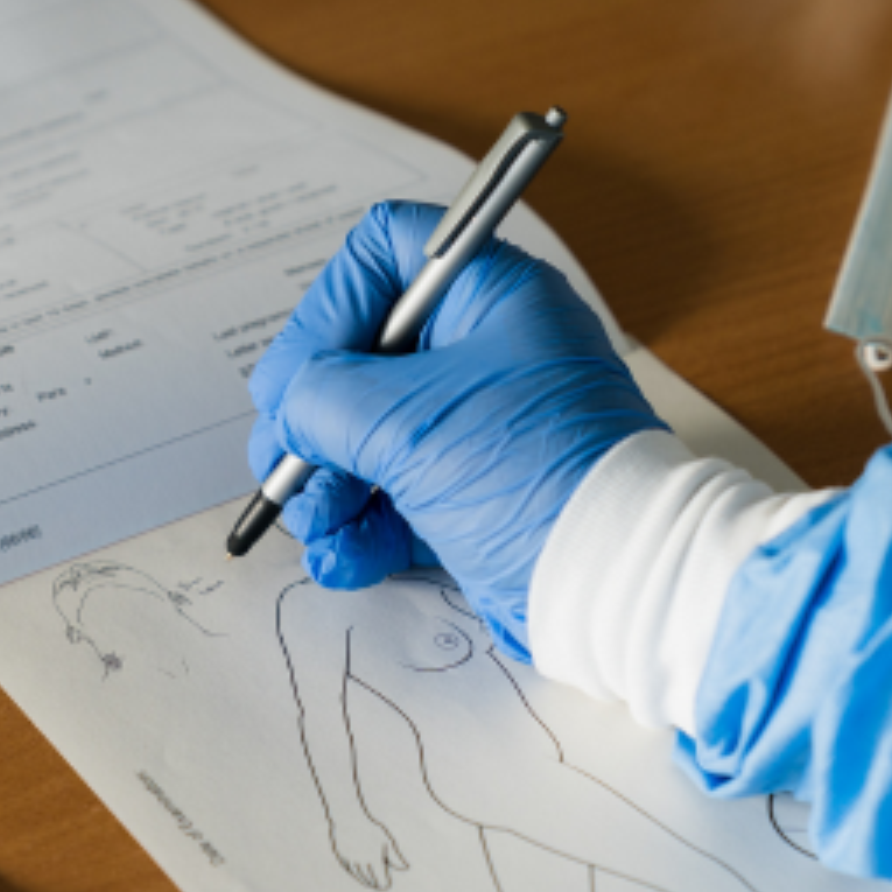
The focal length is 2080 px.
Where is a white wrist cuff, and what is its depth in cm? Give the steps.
Pixel: (648, 571)
Opposite edges: (582, 690), (715, 459)
Size in the image = sqrt((715 - 582)^2 + (690 - 459)^2) = 267 px
Actual size: about 6.1 cm
Depth = focal length * actual size / size in the image = 2080 * 6.1 / 267 = 47.5 cm
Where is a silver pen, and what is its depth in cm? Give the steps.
Pixel: (428, 281)
Opposite edges: (232, 557), (554, 110)
Size in the image = sqrt((554 - 232)^2 + (557 - 110)^2) = 551 px
Actual size: about 12.9 cm
Depth = focal length * actual size / size in the image = 2080 * 12.9 / 551 = 48.7 cm
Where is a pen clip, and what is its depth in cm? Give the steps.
Pixel: (494, 173)
Opposite edges: (425, 253), (550, 110)
Size in the image = sqrt((550 - 425)^2 + (253 - 110)^2) = 190 px
Actual size: about 4.3 cm
Depth = focal length * actual size / size in the image = 2080 * 4.3 / 190 = 47.1 cm
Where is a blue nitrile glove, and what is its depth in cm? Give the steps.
Pixel: (439, 418)
Opposite edges: (397, 204), (512, 652)
Size in the image = sqrt((512 - 397)^2 + (652 - 204)^2) = 463 px
Actual size: about 11.1 cm
Depth = focal length * actual size / size in the image = 2080 * 11.1 / 463 = 49.9 cm
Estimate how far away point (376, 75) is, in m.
0.682
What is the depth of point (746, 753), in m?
0.461
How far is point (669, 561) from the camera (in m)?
0.474
